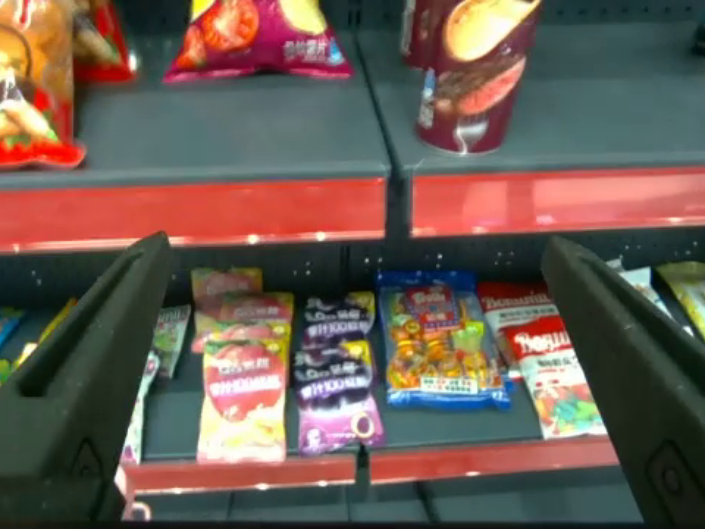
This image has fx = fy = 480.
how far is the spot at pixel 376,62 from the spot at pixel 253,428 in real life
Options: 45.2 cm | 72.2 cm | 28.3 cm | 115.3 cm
45.2 cm

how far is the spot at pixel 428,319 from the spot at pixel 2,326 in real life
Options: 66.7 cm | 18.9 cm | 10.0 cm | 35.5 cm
66.7 cm

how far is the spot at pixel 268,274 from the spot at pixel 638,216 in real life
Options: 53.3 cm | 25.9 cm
53.3 cm

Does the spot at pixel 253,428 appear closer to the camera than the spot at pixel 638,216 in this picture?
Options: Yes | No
No

